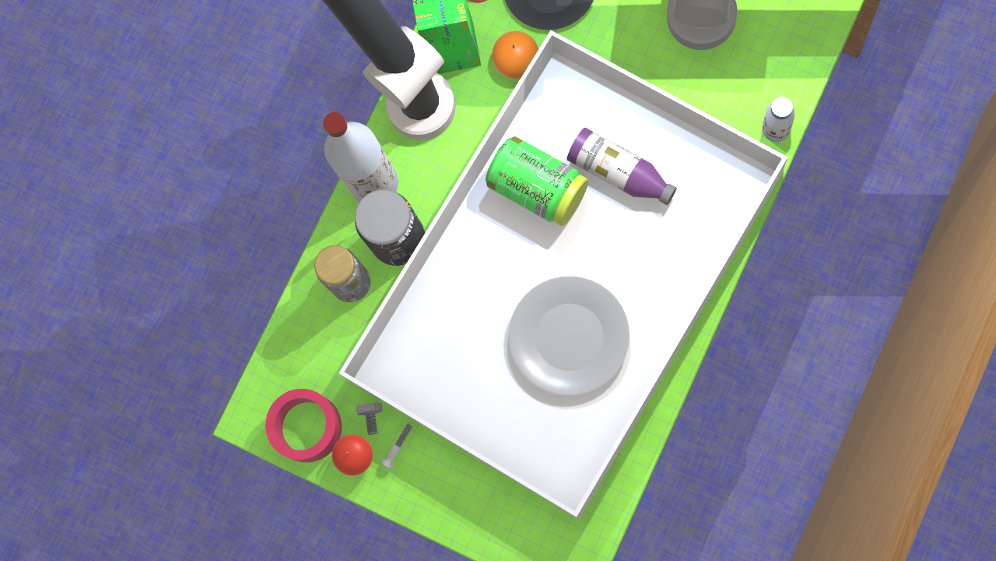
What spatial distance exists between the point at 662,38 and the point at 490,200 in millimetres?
365

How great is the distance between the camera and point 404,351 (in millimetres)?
2271

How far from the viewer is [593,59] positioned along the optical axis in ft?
7.450

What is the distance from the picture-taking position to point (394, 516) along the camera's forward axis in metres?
2.224

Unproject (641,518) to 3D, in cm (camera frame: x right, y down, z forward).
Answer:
(28.5, 47.2, 302.2)

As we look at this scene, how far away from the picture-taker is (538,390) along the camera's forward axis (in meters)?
2.239

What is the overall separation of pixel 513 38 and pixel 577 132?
0.171 m

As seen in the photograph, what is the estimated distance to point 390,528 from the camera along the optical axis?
10.061 feet

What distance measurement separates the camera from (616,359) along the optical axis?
7.287ft

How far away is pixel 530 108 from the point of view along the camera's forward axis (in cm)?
232.9

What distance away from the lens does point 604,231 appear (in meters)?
2.278

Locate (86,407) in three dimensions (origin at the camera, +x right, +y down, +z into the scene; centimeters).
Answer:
(-86.0, 26.6, 318.1)

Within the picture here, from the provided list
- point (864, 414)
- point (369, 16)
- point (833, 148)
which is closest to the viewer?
point (369, 16)

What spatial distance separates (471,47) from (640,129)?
28.2 cm

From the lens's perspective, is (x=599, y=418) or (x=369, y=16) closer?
(x=369, y=16)

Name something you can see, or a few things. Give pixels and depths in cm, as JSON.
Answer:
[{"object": "bottle", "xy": [778, 119], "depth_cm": 219.9}, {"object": "bolt", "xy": [369, 415], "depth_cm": 223.3}]

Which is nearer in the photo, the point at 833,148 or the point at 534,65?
the point at 534,65

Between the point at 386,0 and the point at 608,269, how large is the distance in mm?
1260
